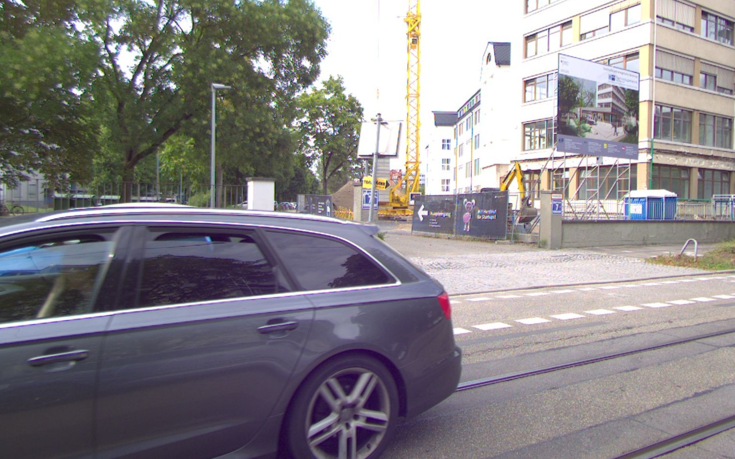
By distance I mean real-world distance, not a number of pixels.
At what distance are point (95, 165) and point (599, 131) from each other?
44459mm

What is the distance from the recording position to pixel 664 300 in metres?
8.09

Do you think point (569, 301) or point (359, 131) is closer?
point (569, 301)

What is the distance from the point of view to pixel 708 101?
128ft

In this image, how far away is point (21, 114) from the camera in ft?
55.6

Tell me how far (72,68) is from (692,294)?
59.6 feet

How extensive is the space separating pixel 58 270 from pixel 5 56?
14618mm

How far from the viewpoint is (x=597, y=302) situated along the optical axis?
7853 mm

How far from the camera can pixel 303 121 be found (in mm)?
44101

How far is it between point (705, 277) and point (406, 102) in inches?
1294

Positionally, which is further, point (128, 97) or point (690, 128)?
point (690, 128)

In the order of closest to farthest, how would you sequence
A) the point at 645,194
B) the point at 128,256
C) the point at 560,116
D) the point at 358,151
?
the point at 128,256, the point at 358,151, the point at 560,116, the point at 645,194

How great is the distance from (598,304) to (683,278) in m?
4.87

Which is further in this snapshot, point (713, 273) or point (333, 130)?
point (333, 130)

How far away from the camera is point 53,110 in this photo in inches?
650

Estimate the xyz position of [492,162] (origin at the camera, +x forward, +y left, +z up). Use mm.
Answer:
(58808, -14587, 7519)

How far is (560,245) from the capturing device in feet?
58.0

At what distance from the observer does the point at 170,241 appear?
2.54 meters

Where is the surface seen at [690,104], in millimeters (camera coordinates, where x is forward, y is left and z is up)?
(37864, -24553, 9165)

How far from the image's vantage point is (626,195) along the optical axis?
2065 cm

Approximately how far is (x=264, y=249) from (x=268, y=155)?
59.6ft

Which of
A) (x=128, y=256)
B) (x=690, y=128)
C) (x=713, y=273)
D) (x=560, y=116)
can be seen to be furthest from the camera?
(x=690, y=128)

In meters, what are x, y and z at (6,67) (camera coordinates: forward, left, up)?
(14.20, 10.30, 4.45)
